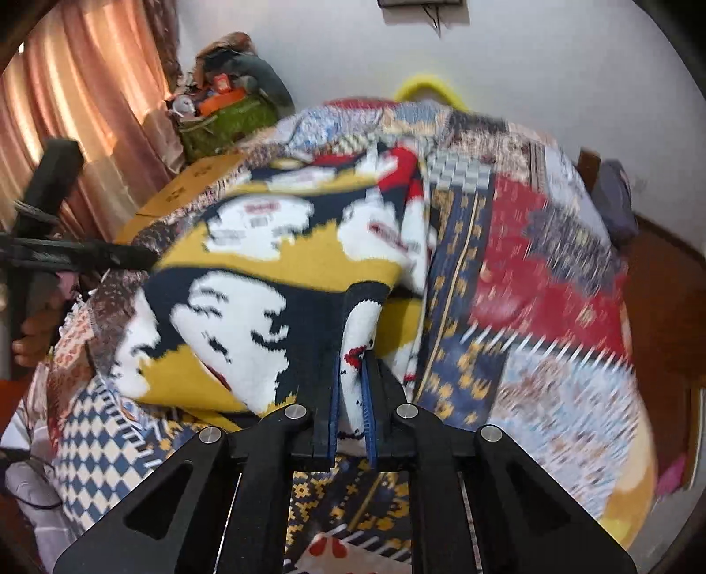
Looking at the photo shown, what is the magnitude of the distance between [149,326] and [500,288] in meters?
0.251

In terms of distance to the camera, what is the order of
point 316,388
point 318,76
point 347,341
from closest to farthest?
point 316,388, point 347,341, point 318,76

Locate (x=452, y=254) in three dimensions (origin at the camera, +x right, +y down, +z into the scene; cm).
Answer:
(9.2, -3.4, 21.9)

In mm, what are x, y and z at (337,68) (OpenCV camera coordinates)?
(-41, -1247, 1129)

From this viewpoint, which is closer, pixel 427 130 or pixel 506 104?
pixel 427 130

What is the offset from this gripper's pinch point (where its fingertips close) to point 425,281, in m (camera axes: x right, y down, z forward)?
(0.046, -0.044, 0.028)

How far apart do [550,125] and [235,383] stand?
1.549 metres

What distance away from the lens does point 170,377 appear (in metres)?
0.131

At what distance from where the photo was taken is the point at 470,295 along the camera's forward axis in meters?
0.192

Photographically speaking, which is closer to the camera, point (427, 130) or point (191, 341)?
point (191, 341)

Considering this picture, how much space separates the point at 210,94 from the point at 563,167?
69.55 inches

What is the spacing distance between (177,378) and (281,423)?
9.9cm

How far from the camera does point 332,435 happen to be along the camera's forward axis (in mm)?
72

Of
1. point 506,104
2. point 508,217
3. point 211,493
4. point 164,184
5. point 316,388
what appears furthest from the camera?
point 164,184

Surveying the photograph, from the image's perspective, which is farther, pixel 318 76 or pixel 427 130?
pixel 318 76

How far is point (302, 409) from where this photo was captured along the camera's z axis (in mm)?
78

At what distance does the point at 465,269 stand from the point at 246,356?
176 mm

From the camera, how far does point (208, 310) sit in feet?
0.425

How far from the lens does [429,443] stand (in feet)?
0.204

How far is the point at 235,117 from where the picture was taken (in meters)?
1.245

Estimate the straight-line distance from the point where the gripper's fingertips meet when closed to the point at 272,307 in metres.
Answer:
0.048

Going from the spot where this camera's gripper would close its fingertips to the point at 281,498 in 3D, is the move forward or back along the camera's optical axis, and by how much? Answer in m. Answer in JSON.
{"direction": "back", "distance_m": 0.081}

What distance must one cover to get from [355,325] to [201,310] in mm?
81

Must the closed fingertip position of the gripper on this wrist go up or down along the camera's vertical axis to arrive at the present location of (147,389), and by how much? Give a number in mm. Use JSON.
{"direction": "down", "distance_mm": 23}

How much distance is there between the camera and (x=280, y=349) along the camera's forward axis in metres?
0.126

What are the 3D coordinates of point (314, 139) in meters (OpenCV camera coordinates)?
(-0.075, -0.387, 0.605)

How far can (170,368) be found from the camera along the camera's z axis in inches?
5.23
